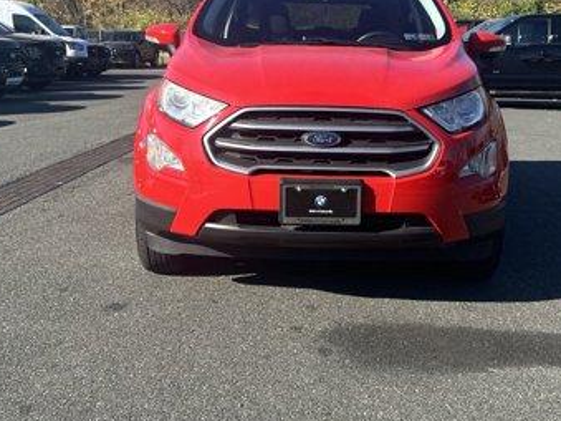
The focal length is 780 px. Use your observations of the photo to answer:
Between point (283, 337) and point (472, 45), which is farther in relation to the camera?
point (472, 45)

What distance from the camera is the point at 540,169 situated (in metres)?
8.21

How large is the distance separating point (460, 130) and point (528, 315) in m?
1.03

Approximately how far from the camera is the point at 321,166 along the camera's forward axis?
12.0ft

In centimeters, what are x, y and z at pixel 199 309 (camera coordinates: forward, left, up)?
(409, 42, -51)

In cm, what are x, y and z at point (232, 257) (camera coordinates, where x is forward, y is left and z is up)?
(395, 24, -24)

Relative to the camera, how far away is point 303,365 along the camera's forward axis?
11.3 feet

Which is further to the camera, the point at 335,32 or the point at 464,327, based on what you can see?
the point at 335,32

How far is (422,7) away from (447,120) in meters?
1.71

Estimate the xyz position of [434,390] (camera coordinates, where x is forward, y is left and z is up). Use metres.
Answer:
(3.21, -0.63, -0.74)

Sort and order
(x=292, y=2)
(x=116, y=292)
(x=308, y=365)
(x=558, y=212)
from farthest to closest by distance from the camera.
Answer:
(x=558, y=212) → (x=292, y=2) → (x=116, y=292) → (x=308, y=365)

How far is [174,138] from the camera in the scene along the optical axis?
152 inches

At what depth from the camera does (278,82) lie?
382 cm

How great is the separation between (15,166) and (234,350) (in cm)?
547

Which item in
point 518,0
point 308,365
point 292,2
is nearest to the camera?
point 308,365

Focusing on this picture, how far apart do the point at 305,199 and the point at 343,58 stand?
3.16 feet

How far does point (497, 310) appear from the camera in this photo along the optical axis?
160 inches

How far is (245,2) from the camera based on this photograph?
517 cm

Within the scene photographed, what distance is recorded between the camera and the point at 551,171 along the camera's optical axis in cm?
811

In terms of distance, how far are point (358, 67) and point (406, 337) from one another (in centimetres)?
140

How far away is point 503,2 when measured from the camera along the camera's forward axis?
31.0 metres

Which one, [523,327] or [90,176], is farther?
[90,176]

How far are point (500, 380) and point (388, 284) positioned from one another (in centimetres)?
125
